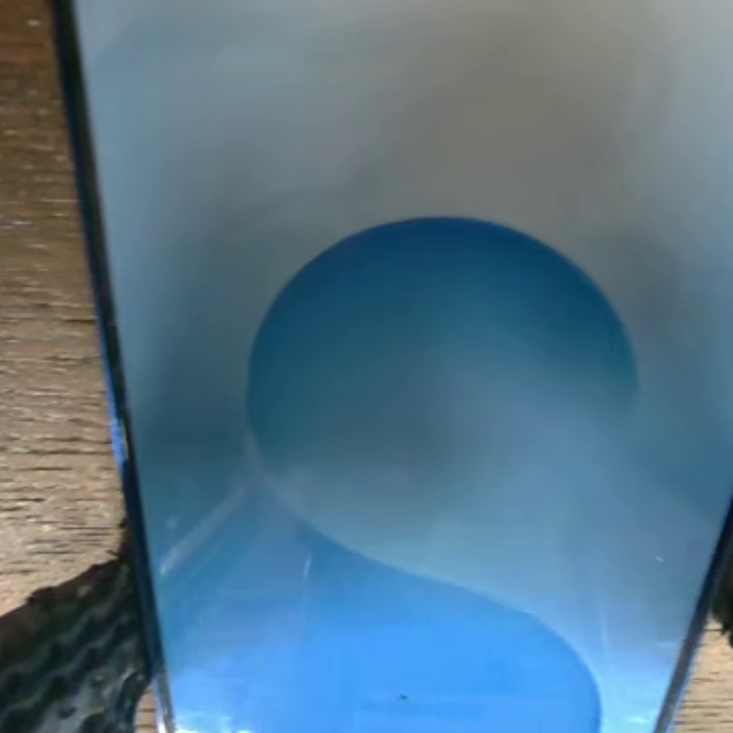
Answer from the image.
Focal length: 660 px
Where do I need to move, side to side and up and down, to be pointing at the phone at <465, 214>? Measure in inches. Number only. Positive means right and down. (+0, -2)
